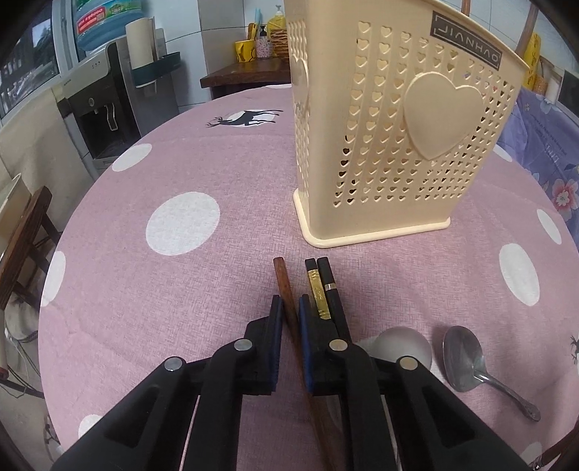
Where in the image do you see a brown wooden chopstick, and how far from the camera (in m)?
[285, 288], 0.132 m

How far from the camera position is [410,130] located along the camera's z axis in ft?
0.28

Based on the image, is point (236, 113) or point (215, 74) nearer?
point (236, 113)

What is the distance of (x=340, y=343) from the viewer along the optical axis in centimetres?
7.4

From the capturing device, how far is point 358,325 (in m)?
0.12

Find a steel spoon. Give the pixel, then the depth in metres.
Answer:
[468,360], 0.087 metres

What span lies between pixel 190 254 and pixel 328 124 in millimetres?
125

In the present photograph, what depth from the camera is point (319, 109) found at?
8.1cm

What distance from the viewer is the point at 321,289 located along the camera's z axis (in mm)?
128

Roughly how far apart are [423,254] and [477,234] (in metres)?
0.07

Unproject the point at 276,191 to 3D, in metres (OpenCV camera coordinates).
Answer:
(-0.011, -0.038, 0.190)

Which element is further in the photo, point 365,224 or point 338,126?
point 365,224

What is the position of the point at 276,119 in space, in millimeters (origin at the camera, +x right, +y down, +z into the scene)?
(-19, -161, 287)

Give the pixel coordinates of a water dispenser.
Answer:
(102, 110)

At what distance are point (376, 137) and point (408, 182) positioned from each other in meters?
0.04

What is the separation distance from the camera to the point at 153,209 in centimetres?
18.5

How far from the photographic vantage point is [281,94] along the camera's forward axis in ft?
1.21

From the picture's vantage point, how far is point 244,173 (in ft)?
0.69

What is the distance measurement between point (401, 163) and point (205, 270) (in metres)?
0.14

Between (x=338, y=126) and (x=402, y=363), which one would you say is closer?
(x=402, y=363)

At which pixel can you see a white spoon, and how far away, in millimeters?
[401,346], 107 millimeters

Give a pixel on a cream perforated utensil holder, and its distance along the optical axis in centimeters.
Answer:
(398, 140), 9.3 centimeters
